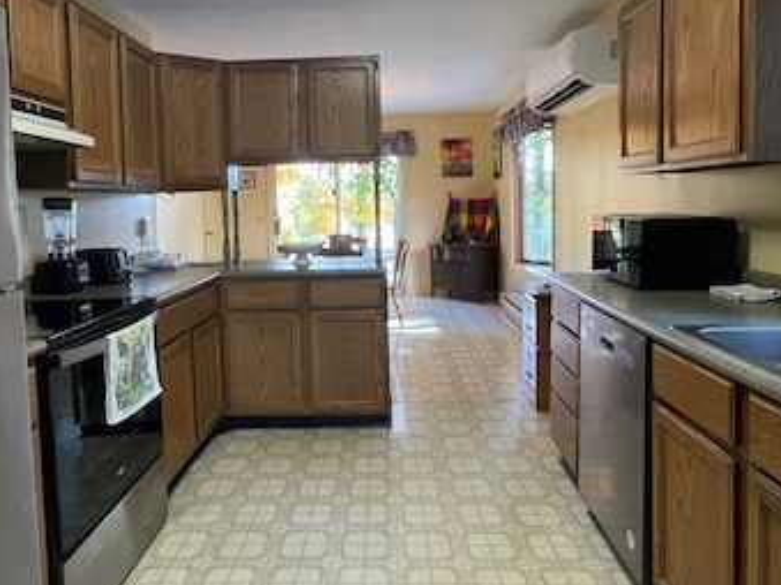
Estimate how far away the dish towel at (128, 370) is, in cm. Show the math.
Edges: (154, 315), (108, 426)
Physical span ≈ 42.1 cm
Span in pixels = sqrt((154 - 108)^2 + (426 - 315)^2) = 120 px
Focal length ≈ 590 px
Distance = focal length * physical span / span in pixels = 590 * 42.1 / 120 = 207.0 cm
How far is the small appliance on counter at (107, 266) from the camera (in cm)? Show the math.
Edges: (76, 256), (128, 256)
Physical span ≈ 25.3 cm
Span in pixels = 128 - 76 = 52 px
Distance = focal length * physical span / span in pixels = 590 * 25.3 / 52 = 287.1 cm
